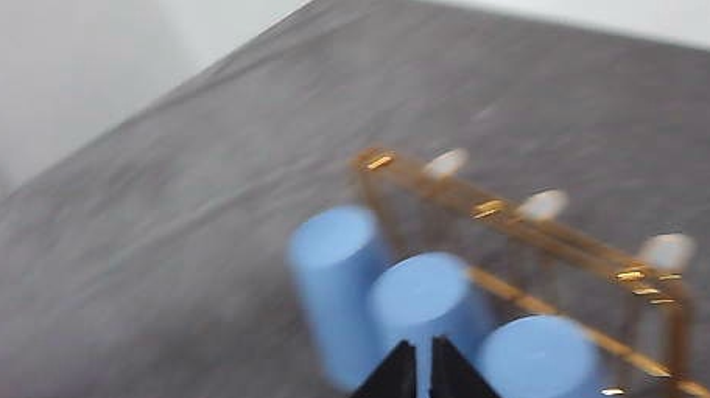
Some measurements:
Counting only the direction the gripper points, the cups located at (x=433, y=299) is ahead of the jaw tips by 24 centimetres.
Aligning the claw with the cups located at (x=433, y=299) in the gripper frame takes 1 centimetre right and 12 centimetres down.
